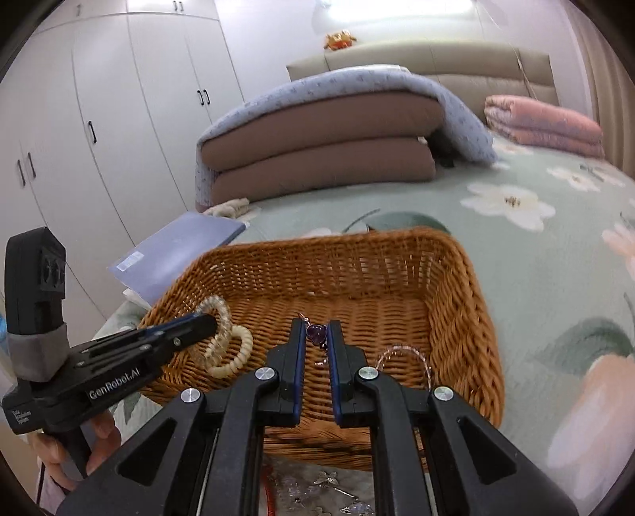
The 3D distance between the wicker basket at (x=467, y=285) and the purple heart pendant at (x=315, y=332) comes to 10.5 centimeters.
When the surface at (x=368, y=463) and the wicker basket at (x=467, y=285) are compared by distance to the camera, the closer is the surface at (x=368, y=463).
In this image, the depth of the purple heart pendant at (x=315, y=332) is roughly 11.7 centimeters.
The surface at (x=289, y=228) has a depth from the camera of 43.7 centimeters.
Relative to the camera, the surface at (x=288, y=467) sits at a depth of 12.5 centimeters.
